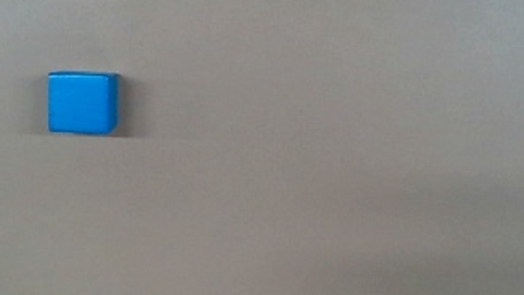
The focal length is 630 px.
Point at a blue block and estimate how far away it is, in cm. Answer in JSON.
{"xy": [83, 102], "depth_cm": 51.4}
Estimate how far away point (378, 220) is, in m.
0.589
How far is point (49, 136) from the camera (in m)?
0.567
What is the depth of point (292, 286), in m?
0.599
